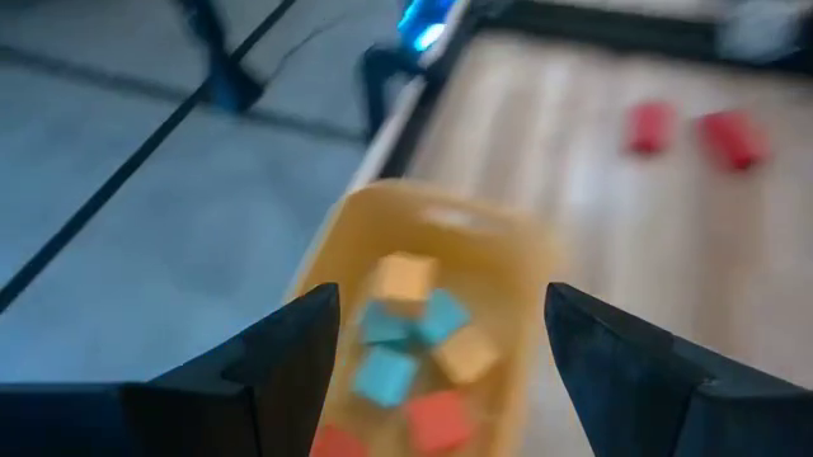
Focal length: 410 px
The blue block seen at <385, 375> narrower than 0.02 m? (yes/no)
no
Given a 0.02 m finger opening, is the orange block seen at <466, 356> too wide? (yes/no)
yes
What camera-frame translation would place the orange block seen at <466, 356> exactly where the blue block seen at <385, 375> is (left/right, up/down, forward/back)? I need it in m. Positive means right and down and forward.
[-0.048, 0.010, -0.004]
